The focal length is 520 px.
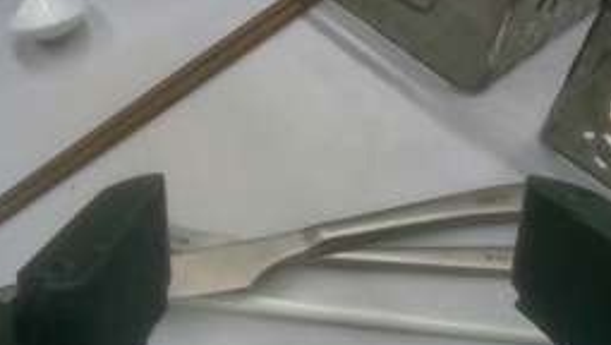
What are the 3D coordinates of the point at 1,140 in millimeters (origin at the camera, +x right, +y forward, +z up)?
(-152, 255, 16)

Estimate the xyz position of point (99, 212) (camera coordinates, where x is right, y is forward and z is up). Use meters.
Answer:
(-0.033, 0.082, -0.006)

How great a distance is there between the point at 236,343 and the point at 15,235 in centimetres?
11.0

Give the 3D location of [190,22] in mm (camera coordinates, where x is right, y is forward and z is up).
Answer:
(-68, 304, 88)

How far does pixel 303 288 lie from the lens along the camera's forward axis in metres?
0.206

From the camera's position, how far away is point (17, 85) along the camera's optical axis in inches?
10.95

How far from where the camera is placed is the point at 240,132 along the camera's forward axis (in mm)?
254

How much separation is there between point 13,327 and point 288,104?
21.1 cm

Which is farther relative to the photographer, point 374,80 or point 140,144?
point 374,80

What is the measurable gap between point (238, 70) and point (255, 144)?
0.173 ft

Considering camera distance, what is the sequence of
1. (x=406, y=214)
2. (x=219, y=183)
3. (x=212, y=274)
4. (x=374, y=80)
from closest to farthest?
1. (x=212, y=274)
2. (x=406, y=214)
3. (x=219, y=183)
4. (x=374, y=80)

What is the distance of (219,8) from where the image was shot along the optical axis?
0.311 m

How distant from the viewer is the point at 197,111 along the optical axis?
263 millimetres

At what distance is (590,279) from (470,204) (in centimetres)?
14.1

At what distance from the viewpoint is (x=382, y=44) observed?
0.288m

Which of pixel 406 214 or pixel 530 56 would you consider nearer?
pixel 406 214

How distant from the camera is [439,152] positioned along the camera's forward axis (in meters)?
0.244

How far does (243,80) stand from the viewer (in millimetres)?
275

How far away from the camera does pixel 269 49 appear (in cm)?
28.8

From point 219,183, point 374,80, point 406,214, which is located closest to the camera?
point 406,214

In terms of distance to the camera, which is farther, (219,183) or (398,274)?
(219,183)

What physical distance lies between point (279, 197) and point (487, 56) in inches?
4.59
